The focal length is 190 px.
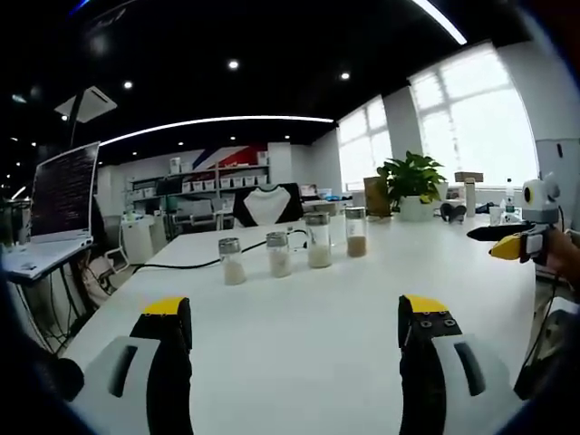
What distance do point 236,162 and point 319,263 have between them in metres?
5.166

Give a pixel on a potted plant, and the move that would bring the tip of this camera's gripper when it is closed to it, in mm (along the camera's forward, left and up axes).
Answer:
[413,184], offset (709, -603, 211)

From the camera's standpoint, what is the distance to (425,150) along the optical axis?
6.989ft

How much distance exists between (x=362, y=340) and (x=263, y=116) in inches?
155.70

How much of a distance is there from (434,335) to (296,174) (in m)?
5.486

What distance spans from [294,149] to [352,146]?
2.066 m

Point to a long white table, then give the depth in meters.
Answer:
[298,317], 0.240 meters

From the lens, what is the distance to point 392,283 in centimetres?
30.2

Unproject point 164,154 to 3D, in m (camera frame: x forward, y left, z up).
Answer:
(4.245, 3.721, 1.733)

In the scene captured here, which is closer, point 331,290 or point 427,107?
point 331,290

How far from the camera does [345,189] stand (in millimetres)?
4308

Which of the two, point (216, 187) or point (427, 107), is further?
point (216, 187)

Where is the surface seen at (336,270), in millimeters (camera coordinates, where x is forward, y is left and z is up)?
(395, -88, -118)

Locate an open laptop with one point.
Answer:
(55, 211)

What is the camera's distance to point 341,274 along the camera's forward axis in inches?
14.77

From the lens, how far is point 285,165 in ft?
17.337

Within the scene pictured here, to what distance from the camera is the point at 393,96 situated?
2374 millimetres

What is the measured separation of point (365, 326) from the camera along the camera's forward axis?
20.1 centimetres

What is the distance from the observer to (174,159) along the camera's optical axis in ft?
13.891
